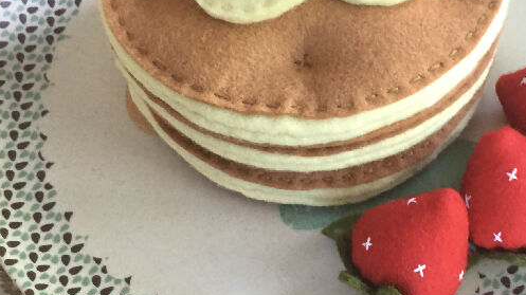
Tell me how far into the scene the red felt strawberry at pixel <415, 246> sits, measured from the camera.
approx. 0.412 m
